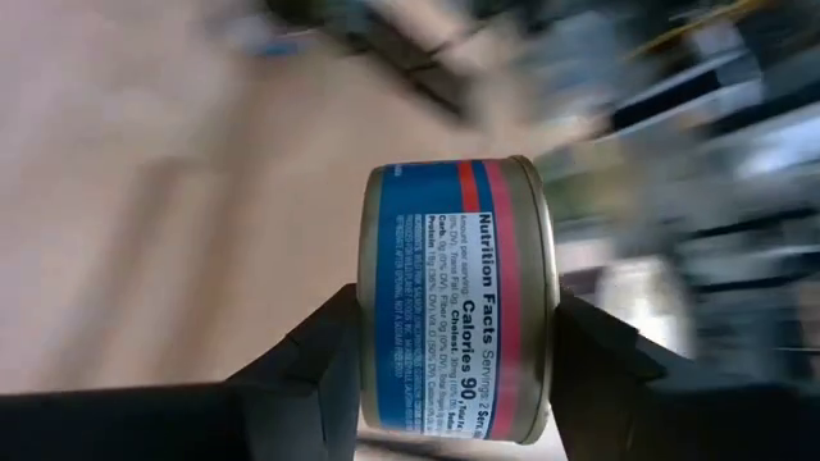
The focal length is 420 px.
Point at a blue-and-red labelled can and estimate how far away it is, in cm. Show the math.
Location: (459, 277)
Endpoints: (359, 299), (557, 299)
Apparent size = 557 - 359 = 198 px
Real size ~ 4.4 cm
Distance from the camera = focal length * real size / apparent size = 420 * 4.4 / 198 = 9.3 cm
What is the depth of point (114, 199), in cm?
29.2
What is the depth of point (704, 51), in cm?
215.0
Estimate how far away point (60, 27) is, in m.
0.30
